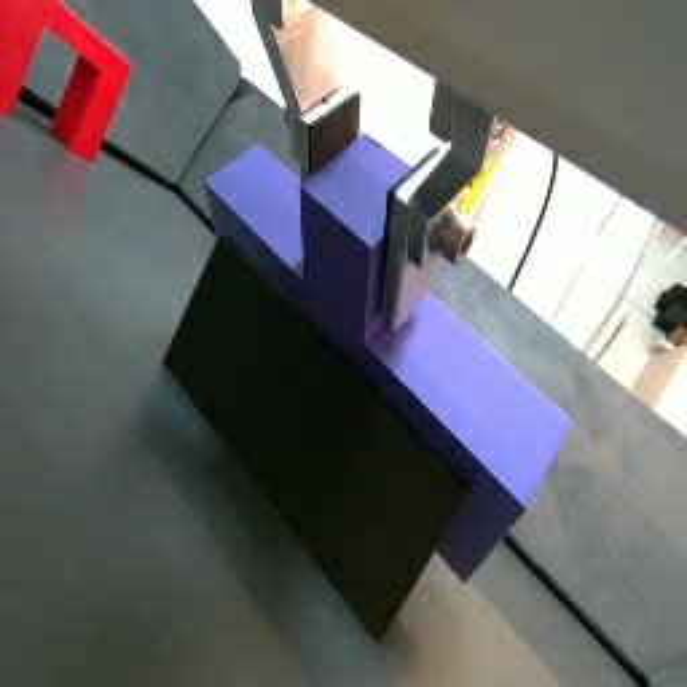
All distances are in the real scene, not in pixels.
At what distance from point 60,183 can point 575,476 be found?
425 mm

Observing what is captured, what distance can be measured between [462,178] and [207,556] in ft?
0.334

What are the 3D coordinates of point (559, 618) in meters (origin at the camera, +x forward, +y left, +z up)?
(0.284, -0.153, -0.139)

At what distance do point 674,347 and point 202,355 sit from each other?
315.9 cm

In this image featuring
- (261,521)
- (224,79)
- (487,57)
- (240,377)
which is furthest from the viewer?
(224,79)

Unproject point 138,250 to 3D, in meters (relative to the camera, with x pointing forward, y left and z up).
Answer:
(0.262, 0.124, 0.045)

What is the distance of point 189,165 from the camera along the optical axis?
51.2 cm

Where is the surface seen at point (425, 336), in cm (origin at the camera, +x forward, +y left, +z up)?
(14.6, -3.1, 0.3)

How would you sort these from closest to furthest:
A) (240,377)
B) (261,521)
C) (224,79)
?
(261,521) → (240,377) → (224,79)

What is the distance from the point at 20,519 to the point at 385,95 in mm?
1827

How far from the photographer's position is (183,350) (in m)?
0.175

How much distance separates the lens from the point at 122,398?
142 millimetres

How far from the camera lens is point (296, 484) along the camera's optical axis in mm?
152

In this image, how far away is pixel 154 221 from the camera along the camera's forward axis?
0.337 meters

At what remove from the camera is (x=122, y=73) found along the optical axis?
1.073 feet

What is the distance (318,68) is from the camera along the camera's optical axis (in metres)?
0.126

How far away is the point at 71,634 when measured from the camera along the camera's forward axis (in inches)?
3.07

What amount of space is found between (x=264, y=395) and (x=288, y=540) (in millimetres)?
41

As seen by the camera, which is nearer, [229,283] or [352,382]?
[352,382]

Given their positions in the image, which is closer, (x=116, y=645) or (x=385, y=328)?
(x=116, y=645)

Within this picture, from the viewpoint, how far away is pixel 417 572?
13.4 centimetres

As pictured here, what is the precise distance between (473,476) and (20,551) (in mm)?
116

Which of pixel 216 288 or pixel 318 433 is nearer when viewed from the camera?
pixel 318 433
